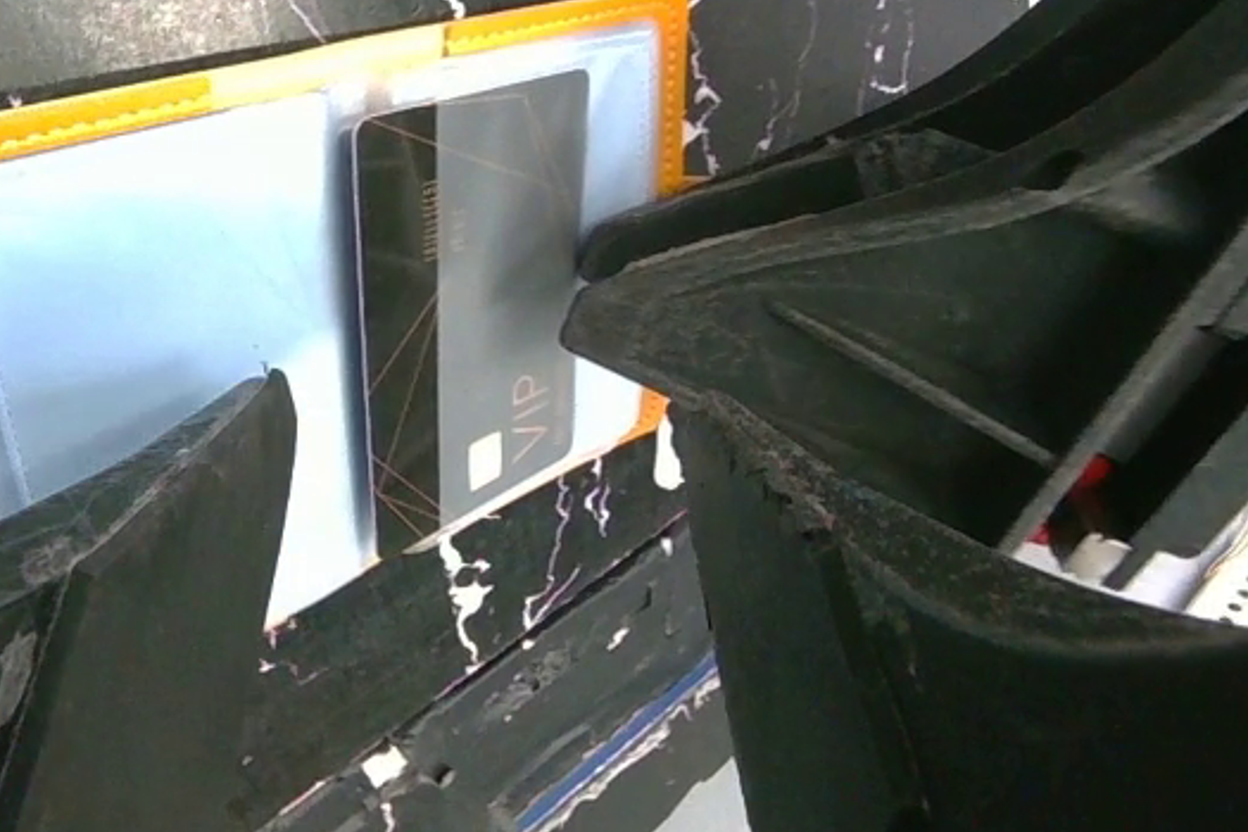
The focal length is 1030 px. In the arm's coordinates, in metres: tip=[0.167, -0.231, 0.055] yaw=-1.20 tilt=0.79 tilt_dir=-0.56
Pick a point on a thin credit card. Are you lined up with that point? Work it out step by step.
Thin credit card: at (469, 162)
Where the gripper would land if it went straight down: (345, 309)
Gap right in the picture ≈ 0.025 m
Gap up in the picture ≈ 0.021 m
Picture right, in the arm's axes = (cos(yaw), sin(yaw)) = (cos(-1.20), sin(-1.20)) = (0.362, -0.932)
Picture up, in the arm's axes = (-sin(yaw), cos(yaw)) = (0.932, 0.362)
Move = gap right × picture right + gap up × picture up = 0.025 × (0.362, -0.932) + 0.021 × (0.932, 0.362) = (0.029, -0.016) m
Goal = tip + move = (0.167, -0.231) + (0.029, -0.016) = (0.196, -0.247) m
Distance to move = √(0.029² + (-0.016)²) = 0.033 m
Lined up (within 0.02 m)? 0.033 ≥ 0.02, so no
